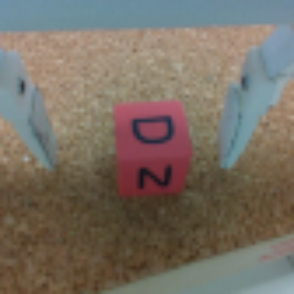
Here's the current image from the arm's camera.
[request] teleop here, will the pink cube located at (155, 145) fit between the pads at 20 millimetres open? True or false?
[reply] False.
[request] camera to the pink cube located at (155, 145) distance pls
[reply] 167 millimetres.
